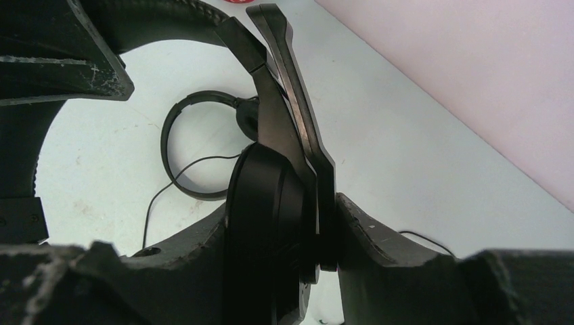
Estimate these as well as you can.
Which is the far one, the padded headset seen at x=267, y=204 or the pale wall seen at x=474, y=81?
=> The pale wall.
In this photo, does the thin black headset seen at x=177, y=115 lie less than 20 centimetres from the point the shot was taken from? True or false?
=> False.
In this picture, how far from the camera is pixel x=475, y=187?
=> 53.2 centimetres.
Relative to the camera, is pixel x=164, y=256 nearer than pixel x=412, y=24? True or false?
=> True.
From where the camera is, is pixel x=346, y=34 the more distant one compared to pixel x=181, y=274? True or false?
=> True.
